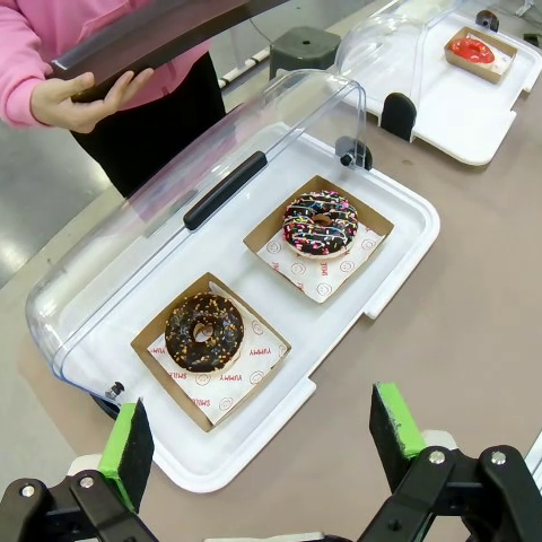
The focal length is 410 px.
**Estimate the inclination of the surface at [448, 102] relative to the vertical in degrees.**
89

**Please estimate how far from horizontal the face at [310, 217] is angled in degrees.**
5

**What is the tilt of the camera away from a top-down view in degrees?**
28

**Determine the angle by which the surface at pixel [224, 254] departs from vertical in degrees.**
88

